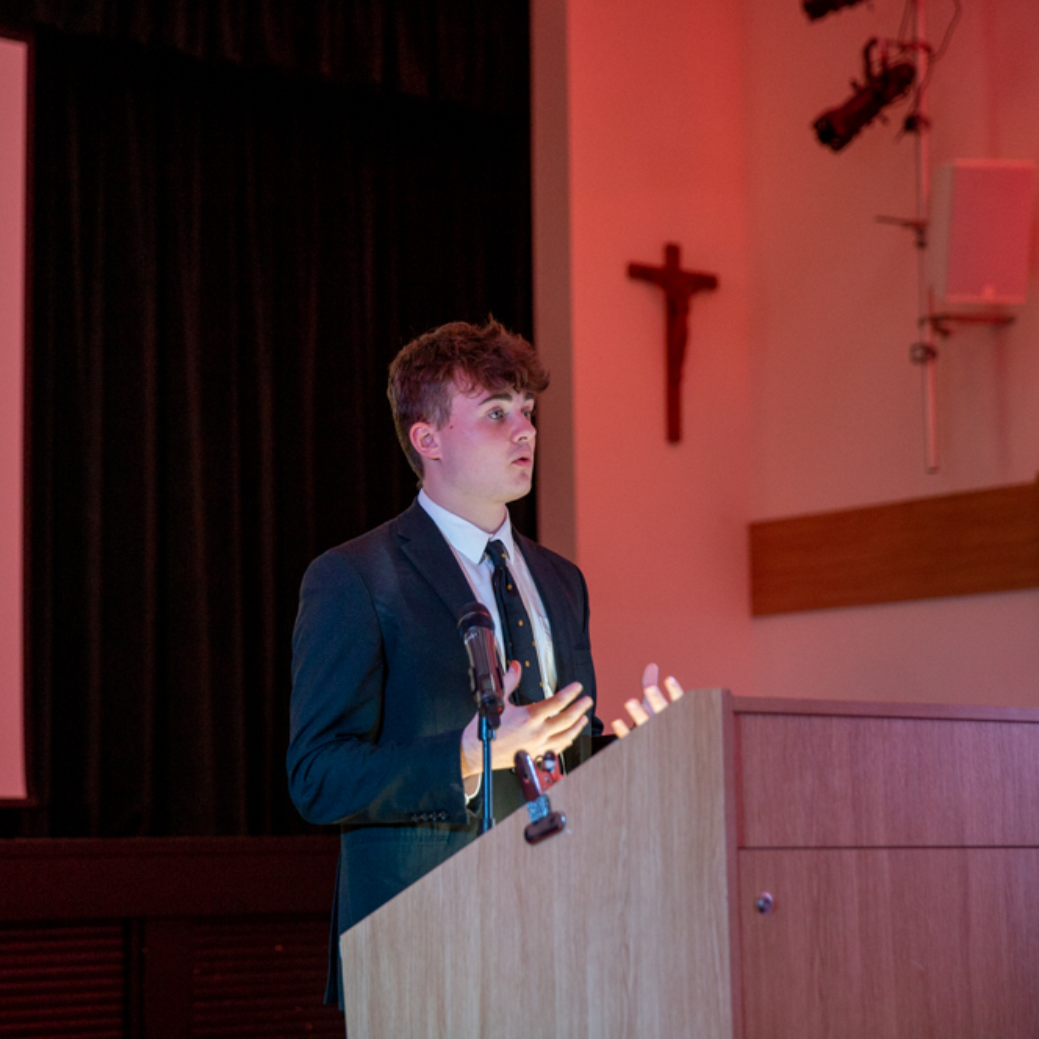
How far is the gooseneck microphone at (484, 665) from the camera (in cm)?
172.0
